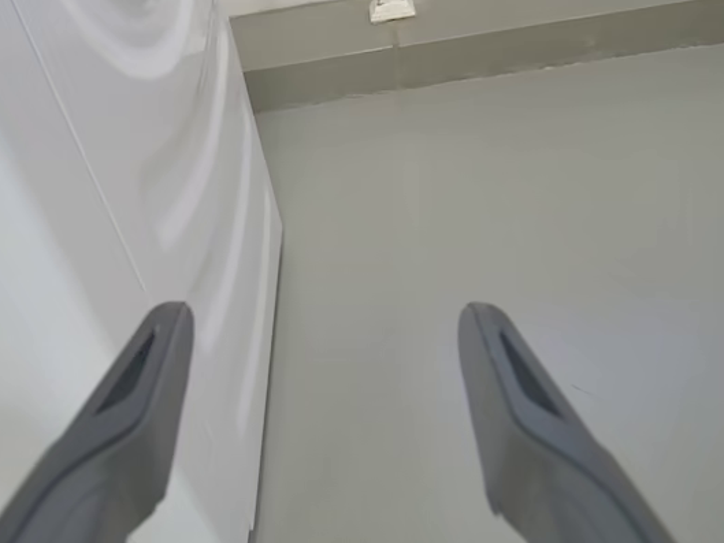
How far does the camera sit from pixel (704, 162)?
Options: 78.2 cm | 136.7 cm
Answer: 78.2 cm
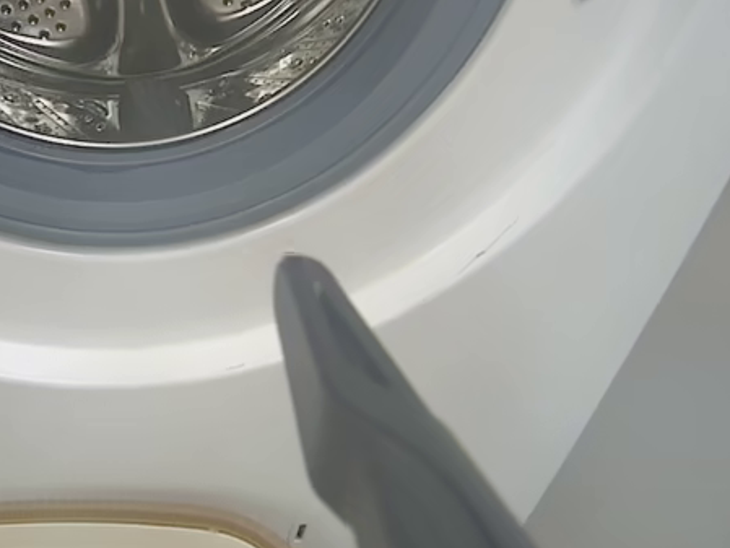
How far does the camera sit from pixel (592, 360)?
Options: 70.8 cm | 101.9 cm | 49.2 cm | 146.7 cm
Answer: 49.2 cm
